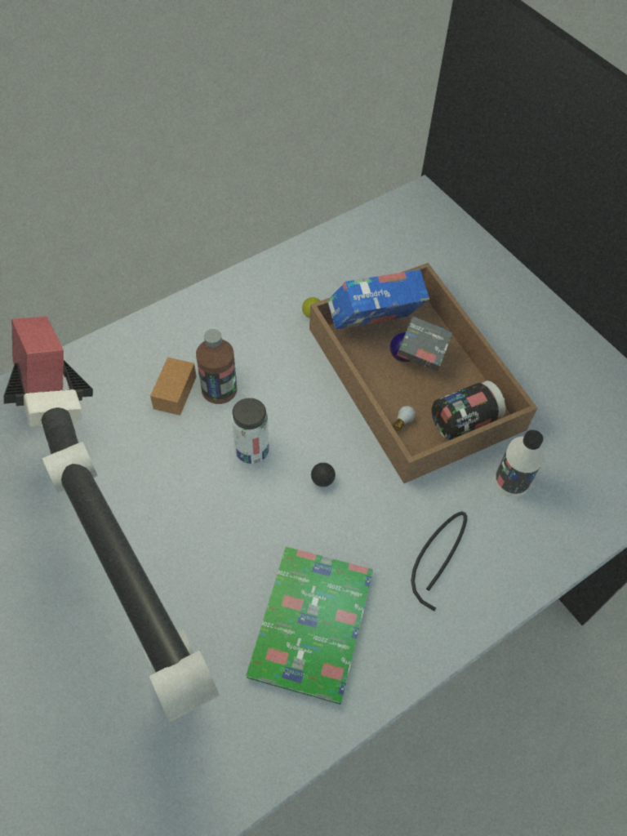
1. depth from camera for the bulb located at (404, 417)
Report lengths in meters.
~1.43 m.
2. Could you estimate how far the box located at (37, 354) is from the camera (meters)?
~1.28 m.
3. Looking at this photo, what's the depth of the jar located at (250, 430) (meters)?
~1.31 m.
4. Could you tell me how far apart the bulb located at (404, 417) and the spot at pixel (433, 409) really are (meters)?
~0.05 m.
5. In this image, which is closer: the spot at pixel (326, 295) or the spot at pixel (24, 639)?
The spot at pixel (24, 639).
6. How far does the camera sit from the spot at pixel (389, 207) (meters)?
~1.76 m.
